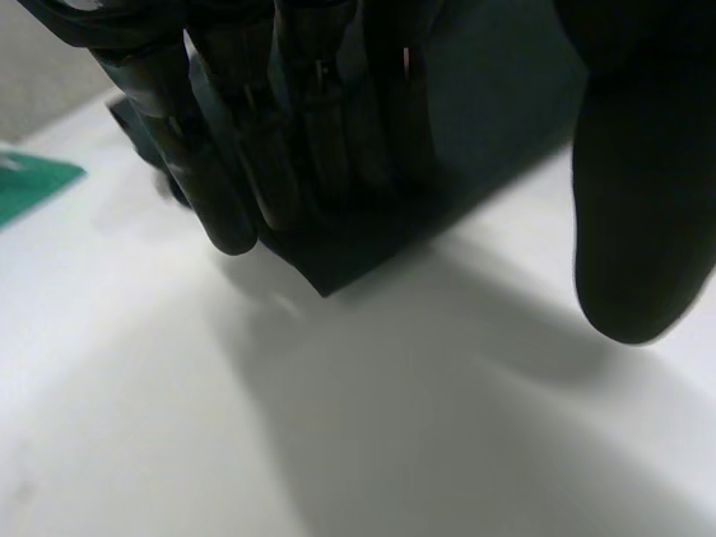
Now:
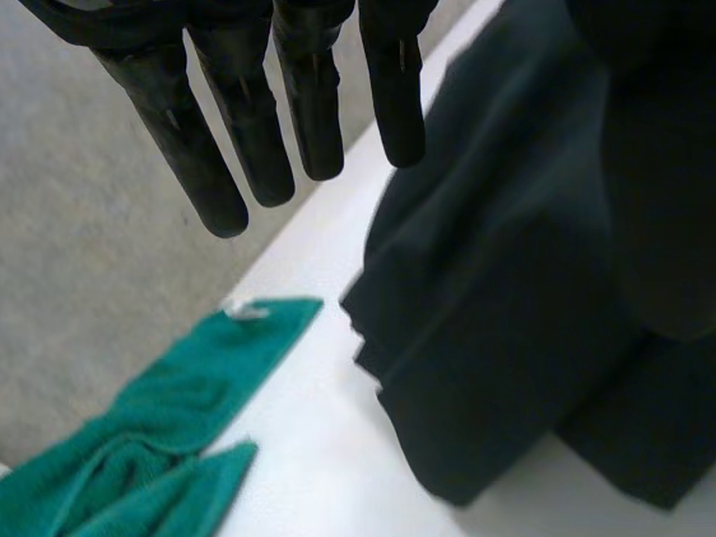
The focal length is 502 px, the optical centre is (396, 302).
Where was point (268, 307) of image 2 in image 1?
[23, 161]
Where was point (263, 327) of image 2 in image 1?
[8, 181]
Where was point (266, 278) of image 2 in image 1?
[56, 139]
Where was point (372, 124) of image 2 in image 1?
hidden
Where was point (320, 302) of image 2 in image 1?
[81, 170]
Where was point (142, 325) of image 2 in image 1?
out of view
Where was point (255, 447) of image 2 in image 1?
out of view
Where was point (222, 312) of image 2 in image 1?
out of view
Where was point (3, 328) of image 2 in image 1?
out of view
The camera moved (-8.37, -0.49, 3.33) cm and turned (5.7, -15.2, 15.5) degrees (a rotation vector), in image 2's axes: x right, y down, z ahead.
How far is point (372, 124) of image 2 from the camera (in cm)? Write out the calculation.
Match in image 1: hidden, so can't triangulate
Depth by eye ~ 70.0 cm
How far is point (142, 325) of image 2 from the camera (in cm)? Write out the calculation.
Match in image 1: out of view, so can't triangulate
Depth by eye ~ 62.8 cm
